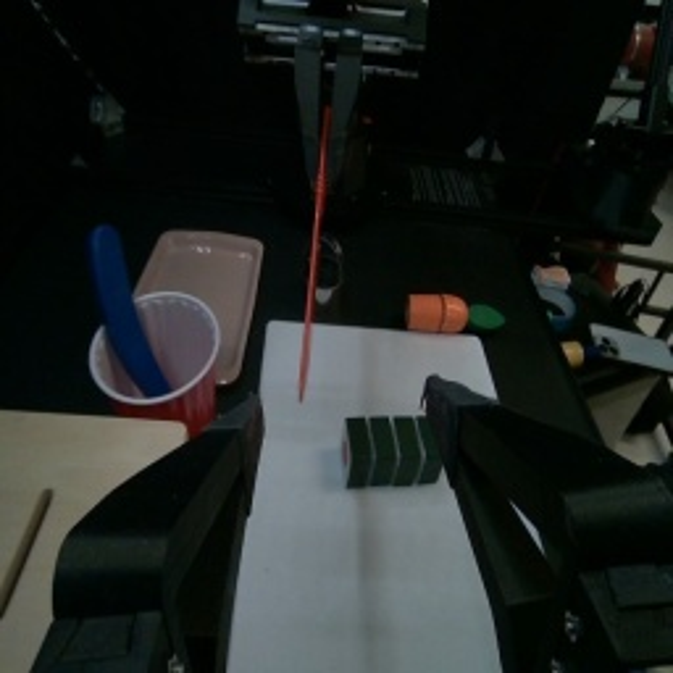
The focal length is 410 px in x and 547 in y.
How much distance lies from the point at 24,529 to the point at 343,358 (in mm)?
332

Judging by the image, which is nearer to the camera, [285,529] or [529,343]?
[285,529]

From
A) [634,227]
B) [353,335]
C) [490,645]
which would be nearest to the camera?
[490,645]

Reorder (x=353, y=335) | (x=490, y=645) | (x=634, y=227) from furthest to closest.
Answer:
(x=634, y=227), (x=353, y=335), (x=490, y=645)

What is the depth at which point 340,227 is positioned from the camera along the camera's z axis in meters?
0.679

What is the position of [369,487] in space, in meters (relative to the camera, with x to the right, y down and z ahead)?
(0.032, 0.107, 0.400)

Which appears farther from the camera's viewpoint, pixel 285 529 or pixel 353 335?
pixel 353 335

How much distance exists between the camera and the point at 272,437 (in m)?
0.424

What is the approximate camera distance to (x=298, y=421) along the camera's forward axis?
1.442ft

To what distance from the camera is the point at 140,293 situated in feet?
1.764

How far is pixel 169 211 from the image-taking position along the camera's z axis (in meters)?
0.668

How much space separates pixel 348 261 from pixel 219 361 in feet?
0.784

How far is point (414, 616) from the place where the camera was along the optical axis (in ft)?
1.102

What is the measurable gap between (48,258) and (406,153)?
66.2 cm

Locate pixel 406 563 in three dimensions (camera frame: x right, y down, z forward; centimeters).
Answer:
(6.2, 14.7, 36.0)

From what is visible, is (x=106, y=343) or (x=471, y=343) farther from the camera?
(x=471, y=343)

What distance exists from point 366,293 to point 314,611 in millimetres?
341

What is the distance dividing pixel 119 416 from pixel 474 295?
19.04 inches

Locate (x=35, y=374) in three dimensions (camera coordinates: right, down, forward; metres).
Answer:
(-0.341, 0.026, 0.454)

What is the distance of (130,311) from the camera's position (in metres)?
0.346

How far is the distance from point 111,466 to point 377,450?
219 millimetres

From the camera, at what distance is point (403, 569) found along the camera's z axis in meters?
0.357

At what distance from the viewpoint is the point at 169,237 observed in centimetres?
61.2
